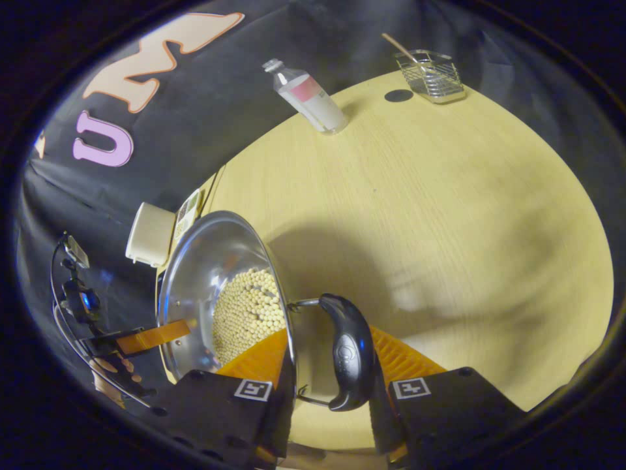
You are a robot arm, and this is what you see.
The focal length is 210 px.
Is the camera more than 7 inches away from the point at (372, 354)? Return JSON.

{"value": false}

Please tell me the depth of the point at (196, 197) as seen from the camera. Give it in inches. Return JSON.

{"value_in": 24.0}

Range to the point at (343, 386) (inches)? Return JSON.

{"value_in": 3.2}

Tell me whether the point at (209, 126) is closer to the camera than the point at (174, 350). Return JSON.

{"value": false}

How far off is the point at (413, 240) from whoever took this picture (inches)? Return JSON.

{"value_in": 8.1}

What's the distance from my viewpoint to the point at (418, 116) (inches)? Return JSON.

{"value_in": 10.1}

